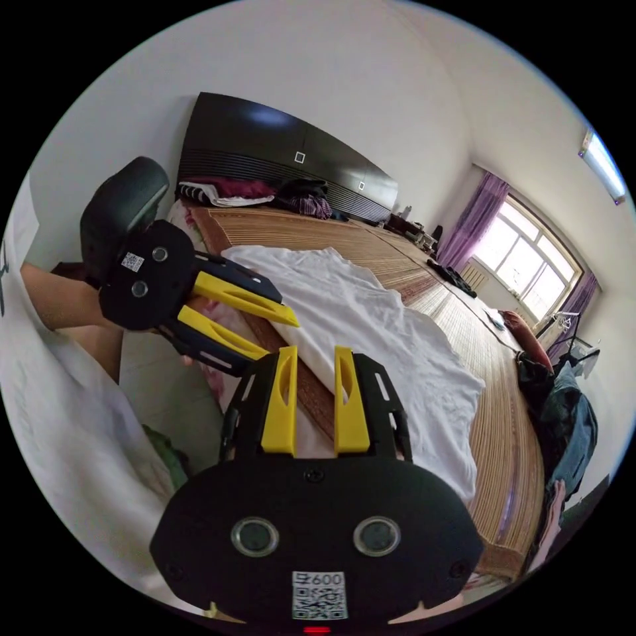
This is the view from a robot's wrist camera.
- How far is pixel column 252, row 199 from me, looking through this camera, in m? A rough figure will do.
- 0.90 m
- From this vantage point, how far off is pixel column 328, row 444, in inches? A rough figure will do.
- 10 in
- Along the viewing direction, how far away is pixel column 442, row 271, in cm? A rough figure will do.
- 149 cm
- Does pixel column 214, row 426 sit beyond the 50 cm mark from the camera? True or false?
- true
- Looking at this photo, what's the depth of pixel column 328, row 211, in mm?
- 1270 mm
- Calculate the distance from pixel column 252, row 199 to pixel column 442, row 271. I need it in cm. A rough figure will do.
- 169 cm
